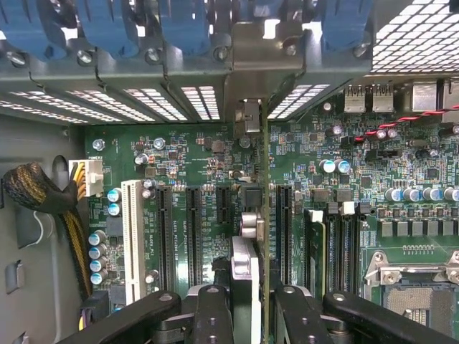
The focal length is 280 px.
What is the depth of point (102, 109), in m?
0.135
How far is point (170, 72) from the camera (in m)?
0.085
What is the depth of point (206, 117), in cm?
16.9
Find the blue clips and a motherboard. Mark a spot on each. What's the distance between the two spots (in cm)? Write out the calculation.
Blue clips: pixel (182, 25), depth ≈ 7.1 cm
Motherboard: pixel (194, 153), depth ≈ 19.5 cm
Gap across the image ≈ 2.6 cm
Depth gap = 19.5 - 7.1 = 12.4 cm
Total distance = √(gap across the image² + depth gap²) = √(2.6² + 12.4²) = 12.7 cm
